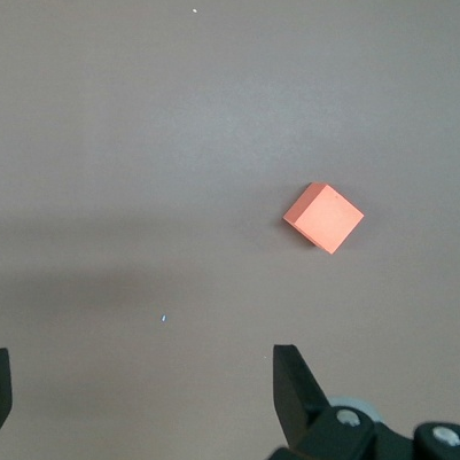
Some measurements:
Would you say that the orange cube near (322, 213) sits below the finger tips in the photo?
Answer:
no
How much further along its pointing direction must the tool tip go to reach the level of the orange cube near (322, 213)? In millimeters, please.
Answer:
360
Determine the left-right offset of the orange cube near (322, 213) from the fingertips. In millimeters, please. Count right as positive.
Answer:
193
